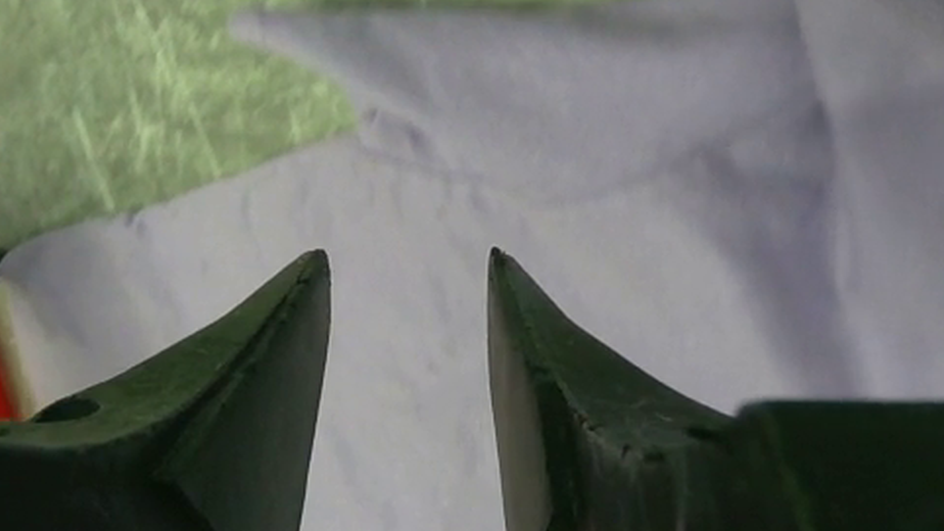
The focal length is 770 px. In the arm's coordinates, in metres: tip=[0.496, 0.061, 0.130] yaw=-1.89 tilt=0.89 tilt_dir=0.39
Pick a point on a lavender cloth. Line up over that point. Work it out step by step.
Lavender cloth: pixel (766, 177)
Spot straight below the gripper: (611, 182)
Offset right in the image ≈ 0.035 m
Offset up in the image ≈ 0.003 m
Image right, in the arm's axes = (cos(yaw), sin(yaw)) = (cos(-1.89), sin(-1.89)) = (-0.314, -0.949)
Image up, in the arm's axes = (-sin(yaw), cos(yaw)) = (0.949, -0.314)
Move = offset right × image right + offset up × image up = 0.035 × (-0.314, -0.949) + 0.003 × (0.949, -0.314) = (-0.008, -0.034) m
Target = tip + move = (0.496, 0.061) + (-0.008, -0.034) = (0.488, 0.027) m
Distance to move = √((-0.008)² + (-0.034)²) = 0.035 m
Lined up already (within 0.02 m)? 0.035 ≥ 0.02, so no
